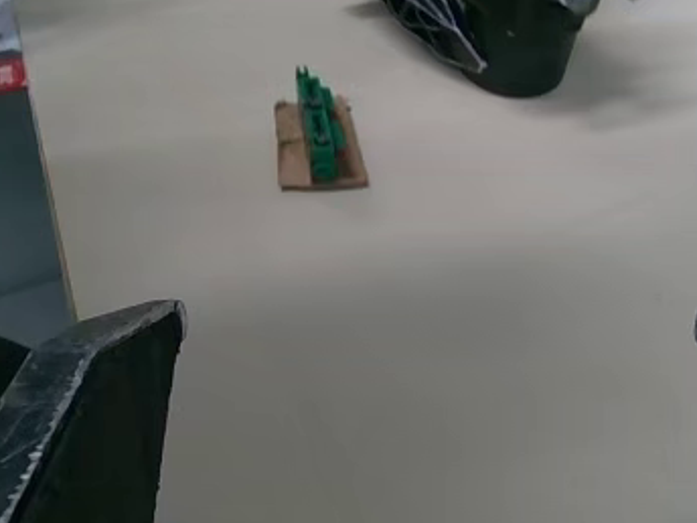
1. Looking at this photo, is pixel 519,33 or pixel 262,27 farther from where the picture was taken?
pixel 262,27
2. How far do you reckon pixel 262,27 is from pixel 357,67? In cm, please. Just the number.
5.0
3. Distance of pixel 361,161 relative to pixel 61,102? In cm, please. Just the number.
11.6
4. What is the distance between pixel 570,157 and pixel 519,33, measured point to point? In cm, please. Just the number.
4.9
5. Estimate the distance between the camera and pixel 651,49. In cm, please. Just the number.
34.2
6. Check: pixel 357,67 nearer than 47 cm to camera? Yes or no?
Yes.
